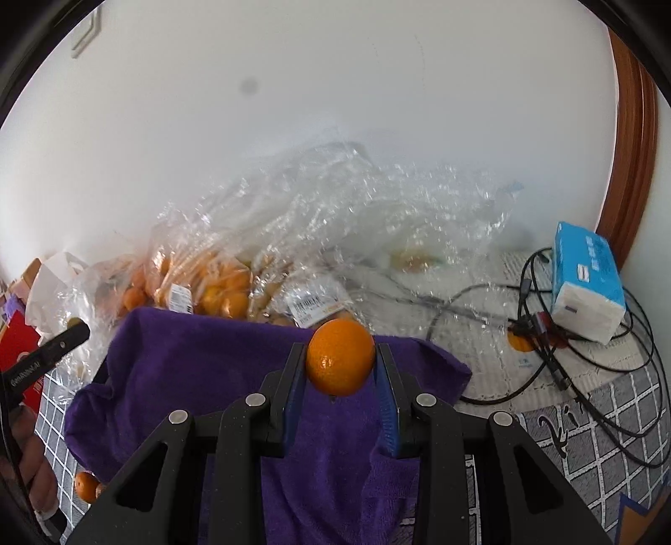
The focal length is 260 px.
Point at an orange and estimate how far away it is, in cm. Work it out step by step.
Location: (341, 349)
Edge pixels: (306, 353), (373, 361)
Size in the image = √((373 − 306)² + (361 − 353)²) = 67 px
True size ≈ 2.9 cm
Distance from the camera = focal length × true size / size in the image = 260 × 2.9 / 67 = 11.3 cm
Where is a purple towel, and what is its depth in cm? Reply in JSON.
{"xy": [336, 489], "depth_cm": 13.6}
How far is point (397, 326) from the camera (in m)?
0.228
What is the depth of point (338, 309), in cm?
22.7
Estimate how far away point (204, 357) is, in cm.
23.3
